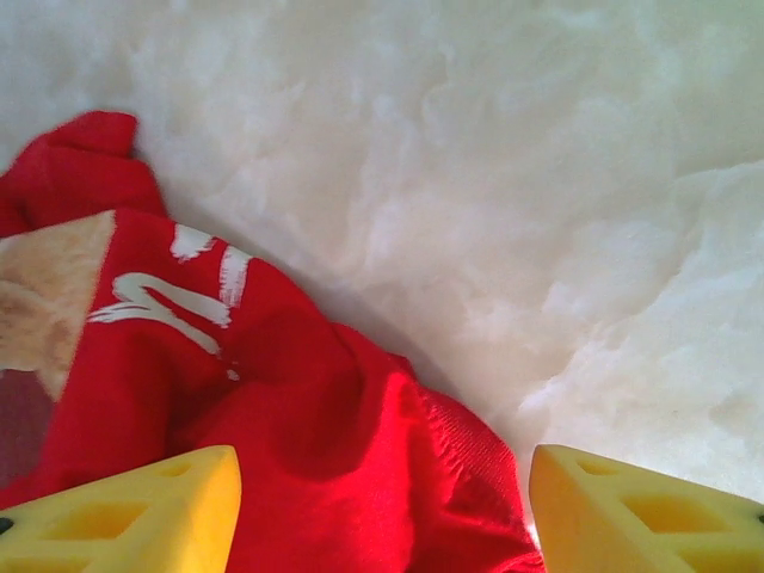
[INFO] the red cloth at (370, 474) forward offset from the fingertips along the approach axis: 25 mm.
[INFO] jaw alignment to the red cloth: Left 4 mm, down 29 mm.
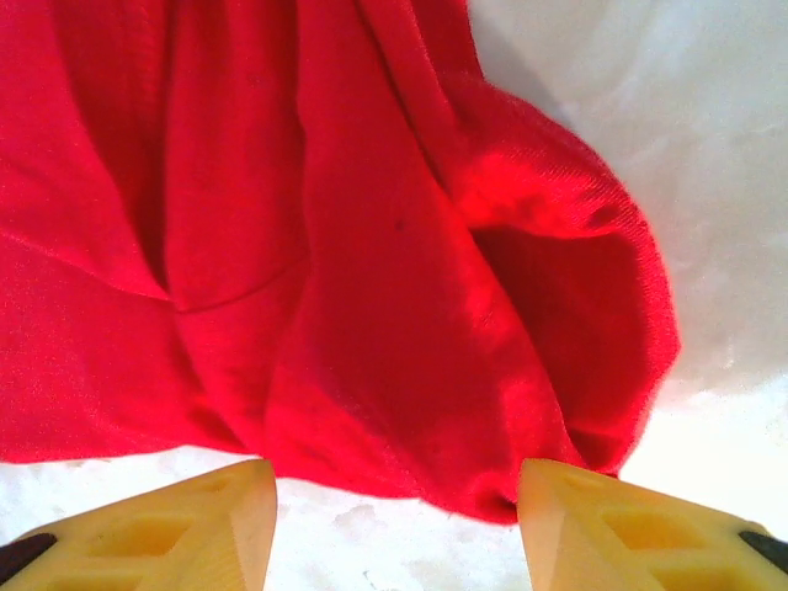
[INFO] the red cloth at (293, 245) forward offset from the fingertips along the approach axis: 55 mm.
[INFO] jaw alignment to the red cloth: Left 27 mm, up 29 mm.
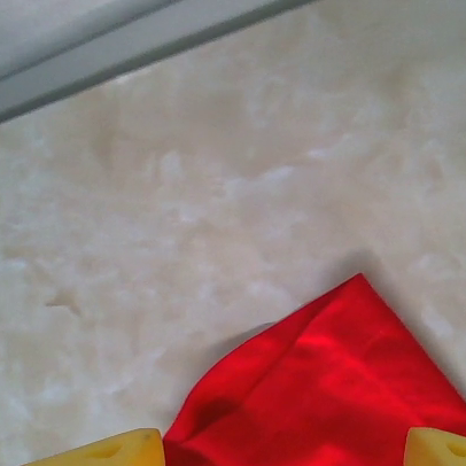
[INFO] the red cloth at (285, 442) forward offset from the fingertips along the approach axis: 78 mm.
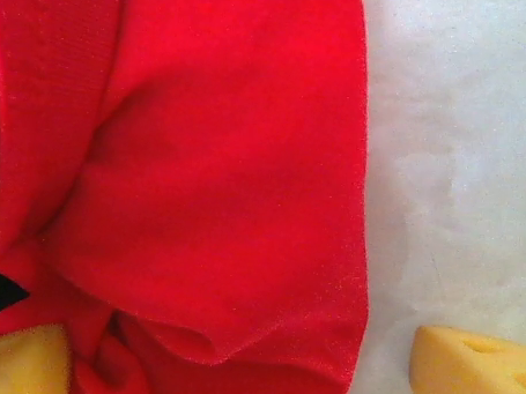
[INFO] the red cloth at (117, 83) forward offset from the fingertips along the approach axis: 18 mm.
